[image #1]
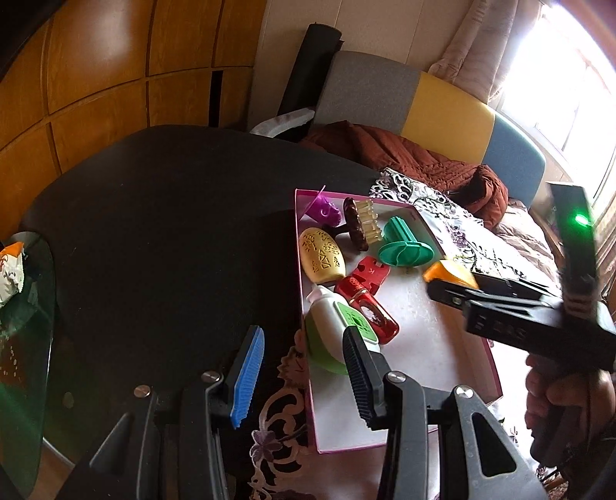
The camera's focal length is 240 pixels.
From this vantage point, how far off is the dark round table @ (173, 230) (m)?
0.260
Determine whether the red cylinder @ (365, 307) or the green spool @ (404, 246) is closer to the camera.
red cylinder
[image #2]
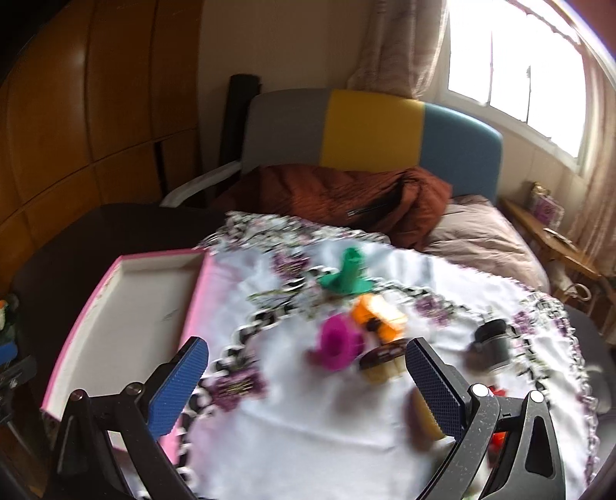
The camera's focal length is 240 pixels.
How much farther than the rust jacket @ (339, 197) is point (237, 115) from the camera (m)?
0.266
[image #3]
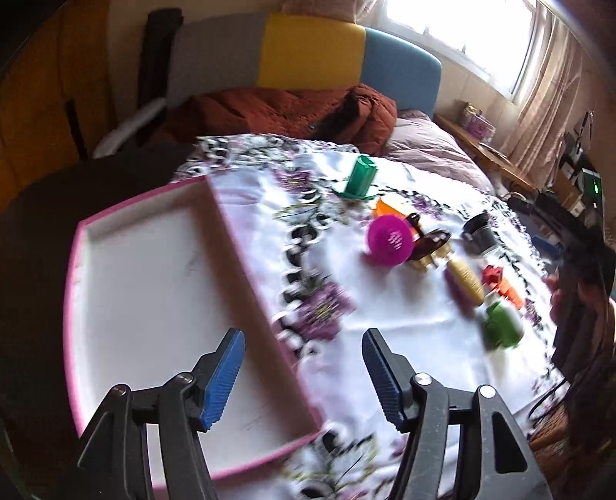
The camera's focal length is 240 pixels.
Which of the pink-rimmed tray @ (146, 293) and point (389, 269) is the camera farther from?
point (389, 269)
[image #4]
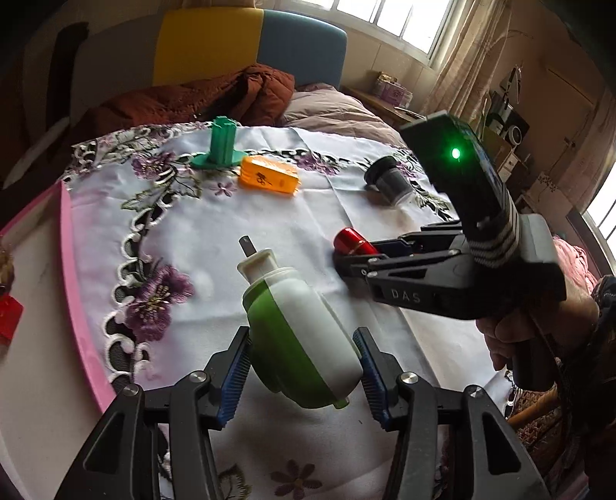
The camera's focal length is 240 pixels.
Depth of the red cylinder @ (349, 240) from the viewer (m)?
0.211
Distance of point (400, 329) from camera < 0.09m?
no
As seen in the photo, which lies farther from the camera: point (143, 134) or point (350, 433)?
point (143, 134)
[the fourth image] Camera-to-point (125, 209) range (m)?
0.190
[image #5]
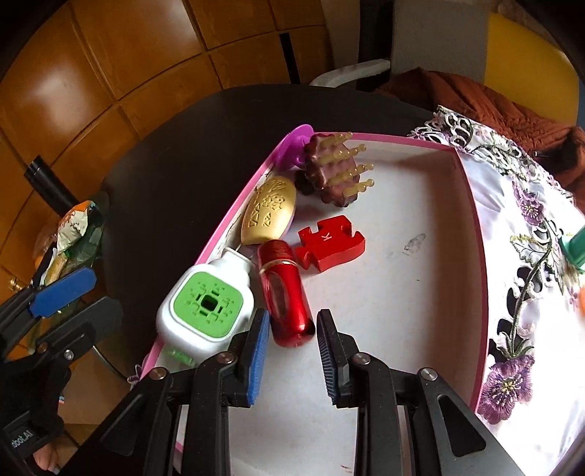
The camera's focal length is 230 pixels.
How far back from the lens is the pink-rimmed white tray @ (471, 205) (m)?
0.125
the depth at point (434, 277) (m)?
0.133
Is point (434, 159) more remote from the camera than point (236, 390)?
yes
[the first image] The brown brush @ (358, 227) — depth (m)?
0.245
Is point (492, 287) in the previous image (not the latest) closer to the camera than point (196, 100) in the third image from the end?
yes
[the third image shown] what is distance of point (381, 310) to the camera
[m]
0.224
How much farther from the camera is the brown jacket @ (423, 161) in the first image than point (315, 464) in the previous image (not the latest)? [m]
0.584
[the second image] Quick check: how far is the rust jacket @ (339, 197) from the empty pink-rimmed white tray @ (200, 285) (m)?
0.517
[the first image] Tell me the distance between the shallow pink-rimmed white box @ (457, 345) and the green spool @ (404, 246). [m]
0.129
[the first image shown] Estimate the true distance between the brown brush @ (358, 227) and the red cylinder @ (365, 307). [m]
0.088
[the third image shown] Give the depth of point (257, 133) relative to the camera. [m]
0.503
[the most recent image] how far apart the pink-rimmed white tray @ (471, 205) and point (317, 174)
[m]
0.122
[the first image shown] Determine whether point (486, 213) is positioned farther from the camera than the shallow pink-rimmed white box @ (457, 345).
yes
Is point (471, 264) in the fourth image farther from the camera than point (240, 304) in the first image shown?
no
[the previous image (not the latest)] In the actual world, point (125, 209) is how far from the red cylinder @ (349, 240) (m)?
0.231
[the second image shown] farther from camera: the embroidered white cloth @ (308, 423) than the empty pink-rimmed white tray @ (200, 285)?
no
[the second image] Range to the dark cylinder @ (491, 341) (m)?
0.222
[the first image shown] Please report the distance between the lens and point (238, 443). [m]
0.131
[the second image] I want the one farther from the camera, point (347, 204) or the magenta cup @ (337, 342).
point (347, 204)
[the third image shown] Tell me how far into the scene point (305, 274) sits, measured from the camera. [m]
0.240
